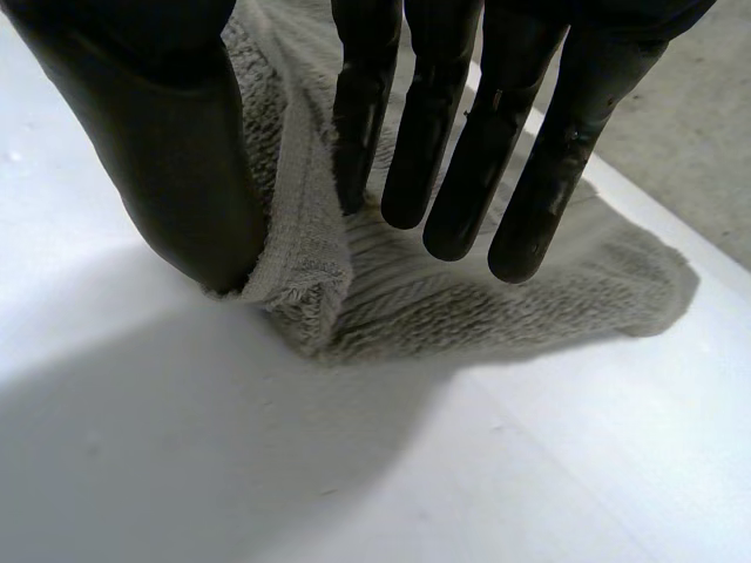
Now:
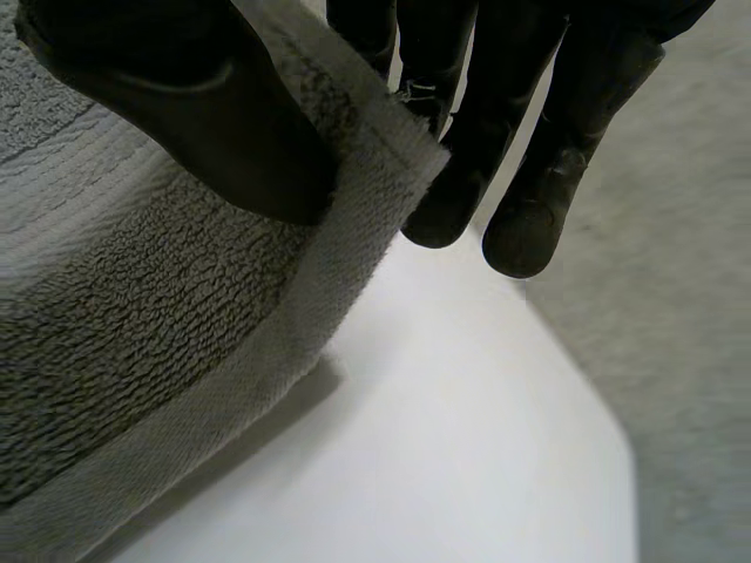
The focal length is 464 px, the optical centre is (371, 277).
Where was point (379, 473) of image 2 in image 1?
out of view
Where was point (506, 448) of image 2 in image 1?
out of view
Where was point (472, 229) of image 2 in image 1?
[669, 210]
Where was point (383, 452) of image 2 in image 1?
out of view
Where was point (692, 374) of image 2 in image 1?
out of view
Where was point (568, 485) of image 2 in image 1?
out of view
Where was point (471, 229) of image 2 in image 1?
[668, 210]
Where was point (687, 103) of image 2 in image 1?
out of view
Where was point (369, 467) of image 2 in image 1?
out of view
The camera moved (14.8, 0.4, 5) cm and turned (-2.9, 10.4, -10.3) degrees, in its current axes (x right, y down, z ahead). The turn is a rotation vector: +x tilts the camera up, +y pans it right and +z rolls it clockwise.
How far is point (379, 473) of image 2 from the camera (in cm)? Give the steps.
Same point in image 1: out of view, so can't triangulate
Estimated depth ≈ 22.9 cm
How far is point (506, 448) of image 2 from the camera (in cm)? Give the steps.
Same point in image 1: out of view, so can't triangulate
Estimated depth ≈ 32.8 cm
